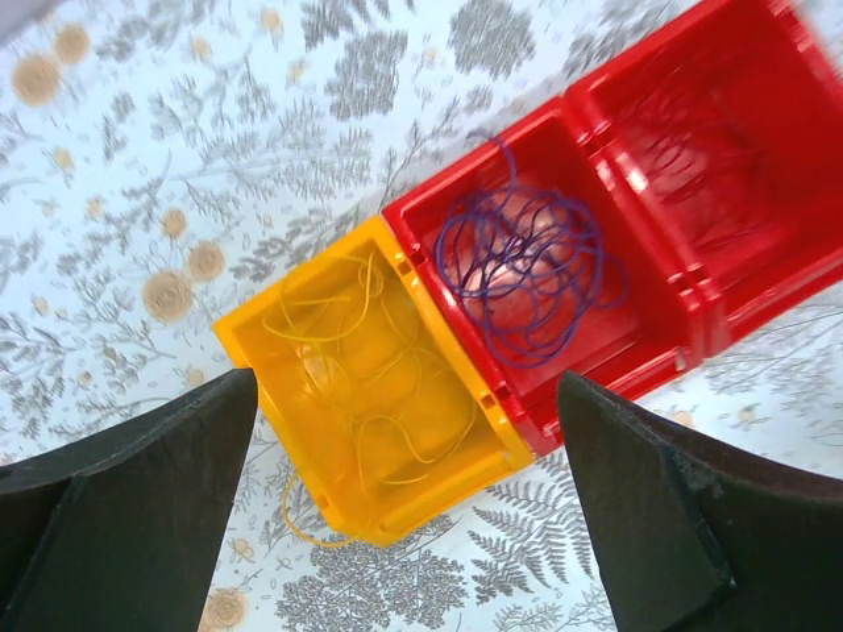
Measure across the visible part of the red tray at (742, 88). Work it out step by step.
True size: about 17.8 cm
Edges: (665, 26), (815, 291)
Size in the image = sqrt((815 - 665)^2 + (291 - 26)^2) = 305 px
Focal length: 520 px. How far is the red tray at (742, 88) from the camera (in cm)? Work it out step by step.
Distance = focal length * true size / size in the image = 520 * 17.8 / 305 = 30.3 cm
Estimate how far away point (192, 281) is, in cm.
38.7
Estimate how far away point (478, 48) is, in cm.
36.0
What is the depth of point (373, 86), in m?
0.369
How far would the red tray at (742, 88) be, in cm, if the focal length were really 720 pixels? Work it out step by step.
Distance = focal length * true size / size in the image = 720 * 17.8 / 305 = 42.0 cm
